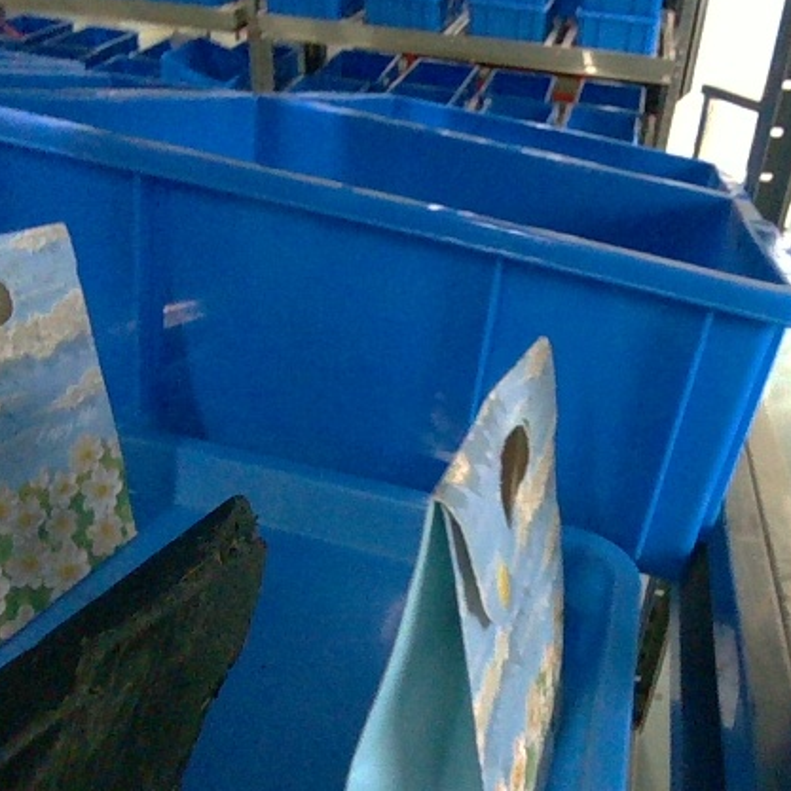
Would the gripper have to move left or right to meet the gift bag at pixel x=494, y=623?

left

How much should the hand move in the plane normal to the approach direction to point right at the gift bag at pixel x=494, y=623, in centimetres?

left 1.4 and down 9.2

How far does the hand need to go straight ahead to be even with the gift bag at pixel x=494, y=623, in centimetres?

6.1

